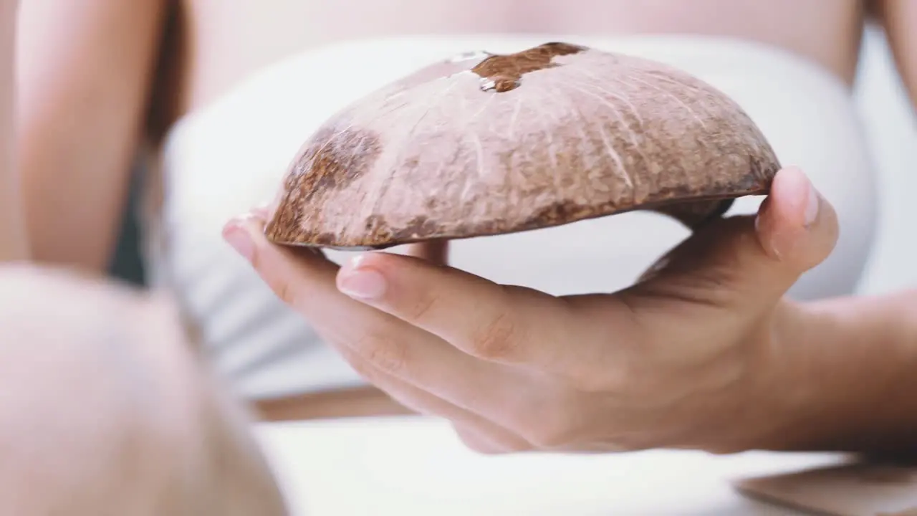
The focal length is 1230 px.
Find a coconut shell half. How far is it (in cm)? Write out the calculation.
Location: (519, 150)
Edges: (288, 175), (757, 127)
Apparent size = sqrt((757 - 288)**2 + (175 - 127)**2) = 471 px
Physical size ~ 11.1 cm
Depth = focal length * physical size / apparent size = 1230 * 11.1 / 471 = 29.0 cm
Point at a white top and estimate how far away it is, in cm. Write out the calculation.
Location: (549, 261)
Edges: (153, 233), (863, 140)
Apparent size = sqrt((863 - 153)**2 + (233 - 140)**2) = 716 px
Physical size ~ 36.1 cm
Depth = focal length * physical size / apparent size = 1230 * 36.1 / 716 = 62.0 cm
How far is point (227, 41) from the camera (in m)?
0.684
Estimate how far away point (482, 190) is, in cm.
27.7
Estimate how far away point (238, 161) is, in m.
0.604
